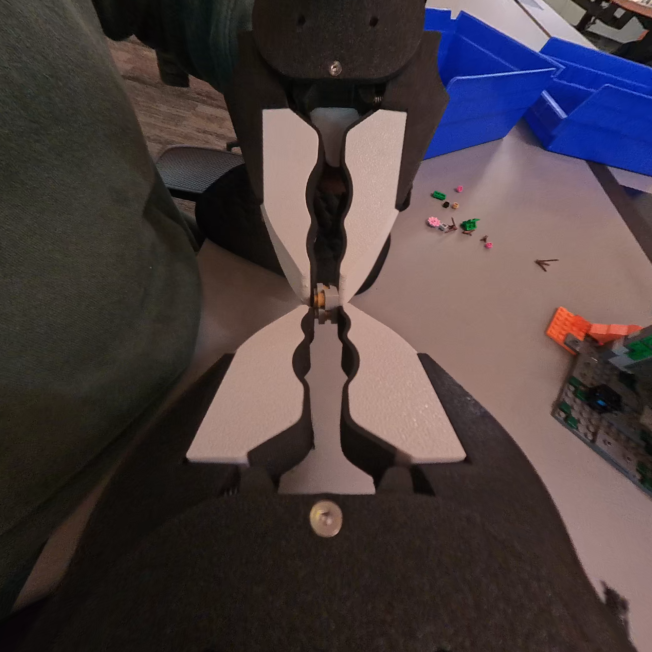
If you measured from the camera, would the build at column 617, row 395 or pixel column 386, row 458 be closer?
Answer: Pixel column 386, row 458 is closer.
If you measured from the camera, would pixel column 170, row 94 or pixel column 91, row 114 be closer?
Answer: Pixel column 91, row 114 is closer.
If you measured from the camera, would pixel column 102, row 347 or pixel column 603, row 162 be closer?
Answer: Pixel column 102, row 347 is closer.
If you measured from the camera, would pixel column 331, row 649 or pixel column 46, row 466 be closer?
Answer: Pixel column 331, row 649 is closer.
Roughly how far is the build at column 617, row 395 from pixel column 603, row 162 in the actual scene?
Answer: Estimated: 21.4 inches.
how far apart pixel column 170, row 94 and pixel column 91, row 114
Answer: They're about 87.4 inches apart.
